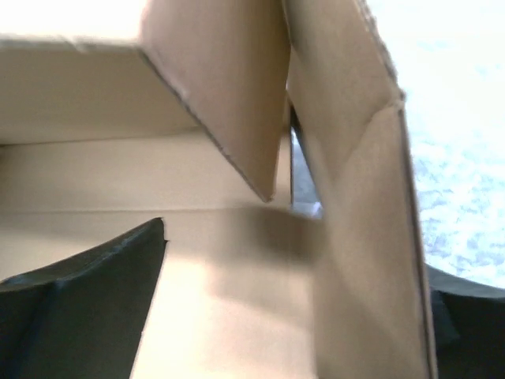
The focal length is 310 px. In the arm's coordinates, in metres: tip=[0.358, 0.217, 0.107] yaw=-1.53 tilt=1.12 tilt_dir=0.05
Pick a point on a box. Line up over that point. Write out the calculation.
Box: at (292, 312)
Spot straight below the gripper: (256, 240)
Gap right in the picture ≈ 0.025 m
Gap up in the picture ≈ -0.050 m
Picture right, in the arm's axes = (cos(yaw), sin(yaw)) = (cos(-1.53), sin(-1.53)) = (0.041, -0.999)
Picture up, in the arm's axes = (-sin(yaw), cos(yaw)) = (0.999, 0.041)
Move = gap right × picture right + gap up × picture up = 0.025 × (0.041, -0.999) + (-0.050) × (0.999, 0.041) = (-0.049, -0.027) m
Goal = tip + move = (0.358, 0.217) + (-0.049, -0.027) = (0.309, 0.190) m
Distance to move = √((-0.049)² + (-0.027)²) = 0.056 m
Lined up to begin with (within 0.02 m)? 0.056 ≥ 0.02, so no
